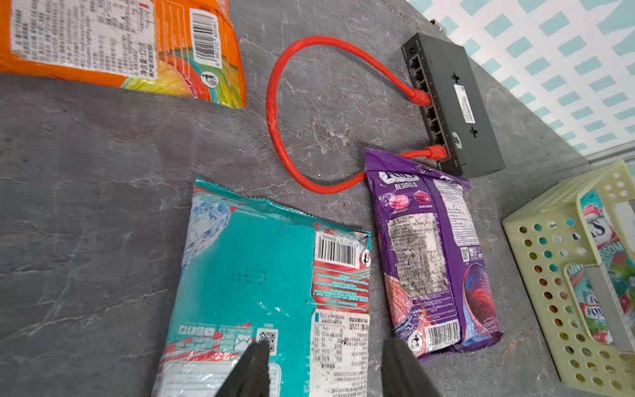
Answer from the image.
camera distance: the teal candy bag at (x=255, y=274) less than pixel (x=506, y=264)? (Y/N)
Y
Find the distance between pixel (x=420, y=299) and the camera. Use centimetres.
23.0 cm
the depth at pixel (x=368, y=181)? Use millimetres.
252 mm
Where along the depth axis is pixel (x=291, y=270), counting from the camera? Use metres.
0.183 m
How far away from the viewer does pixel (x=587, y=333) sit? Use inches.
12.5 in
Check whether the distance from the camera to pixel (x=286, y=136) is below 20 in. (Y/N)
Y
